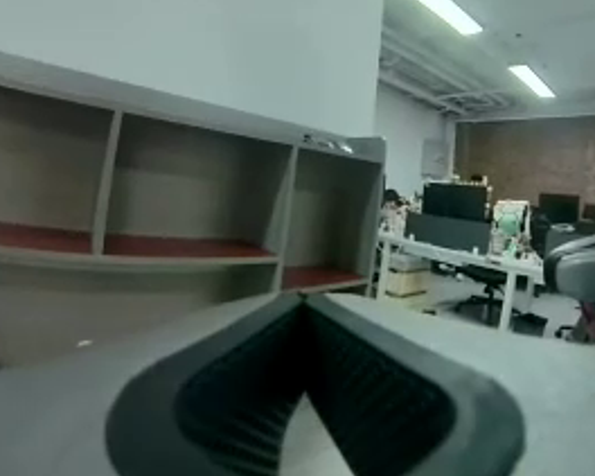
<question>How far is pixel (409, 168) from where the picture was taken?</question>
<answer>464.9cm</answer>
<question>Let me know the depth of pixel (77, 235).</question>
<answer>50.2cm</answer>
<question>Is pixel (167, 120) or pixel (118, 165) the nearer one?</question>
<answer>pixel (167, 120)</answer>
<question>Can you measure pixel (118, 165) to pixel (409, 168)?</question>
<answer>460.7cm</answer>
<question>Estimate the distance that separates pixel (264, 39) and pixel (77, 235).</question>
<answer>52.7cm</answer>
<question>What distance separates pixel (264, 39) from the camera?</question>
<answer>63.3cm</answer>
